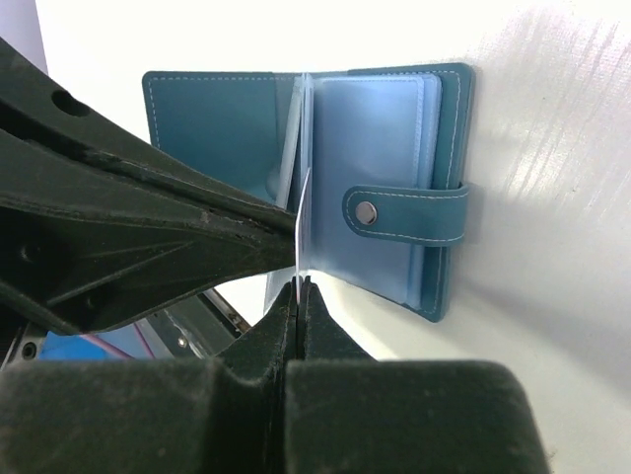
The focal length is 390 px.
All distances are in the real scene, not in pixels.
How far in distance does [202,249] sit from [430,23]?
11.6cm

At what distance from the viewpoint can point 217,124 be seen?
170 mm

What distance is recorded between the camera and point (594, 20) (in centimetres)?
10.8

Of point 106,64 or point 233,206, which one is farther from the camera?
point 106,64

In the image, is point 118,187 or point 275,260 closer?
point 118,187

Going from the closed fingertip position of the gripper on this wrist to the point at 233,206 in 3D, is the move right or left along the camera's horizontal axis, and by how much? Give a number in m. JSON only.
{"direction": "left", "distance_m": 0.021}

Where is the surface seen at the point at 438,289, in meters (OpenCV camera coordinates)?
(0.048, 0.020, 0.154)

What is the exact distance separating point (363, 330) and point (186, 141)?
13.0 cm

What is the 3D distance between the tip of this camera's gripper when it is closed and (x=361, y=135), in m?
0.065

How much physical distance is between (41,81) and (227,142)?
0.256 feet

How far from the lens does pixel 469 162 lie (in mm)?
144

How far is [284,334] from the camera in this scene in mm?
95

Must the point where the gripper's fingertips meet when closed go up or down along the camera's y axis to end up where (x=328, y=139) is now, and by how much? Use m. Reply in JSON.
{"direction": "up", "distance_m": 0.062}

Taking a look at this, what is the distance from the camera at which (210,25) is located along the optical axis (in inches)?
9.50

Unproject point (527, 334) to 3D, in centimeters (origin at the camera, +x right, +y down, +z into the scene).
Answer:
(7.9, 3.6, 14.5)

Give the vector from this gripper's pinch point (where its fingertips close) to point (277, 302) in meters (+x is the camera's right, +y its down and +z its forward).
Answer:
(-0.007, 0.000, -0.028)

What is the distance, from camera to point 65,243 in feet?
0.382

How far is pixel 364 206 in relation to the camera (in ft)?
0.502

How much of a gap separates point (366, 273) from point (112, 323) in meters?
0.101

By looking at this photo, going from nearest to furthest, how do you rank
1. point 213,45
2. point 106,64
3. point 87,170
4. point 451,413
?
point 451,413 → point 87,170 → point 213,45 → point 106,64

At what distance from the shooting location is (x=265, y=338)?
9.2 cm

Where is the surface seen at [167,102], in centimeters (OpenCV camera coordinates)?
(-6.4, -5.8, 16.2)

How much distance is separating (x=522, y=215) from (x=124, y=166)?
13.0cm

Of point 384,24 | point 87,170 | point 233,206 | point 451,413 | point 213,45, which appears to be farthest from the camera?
point 213,45

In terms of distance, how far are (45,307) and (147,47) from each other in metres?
0.270

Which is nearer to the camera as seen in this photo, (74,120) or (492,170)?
(74,120)

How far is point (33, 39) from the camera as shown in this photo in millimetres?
573
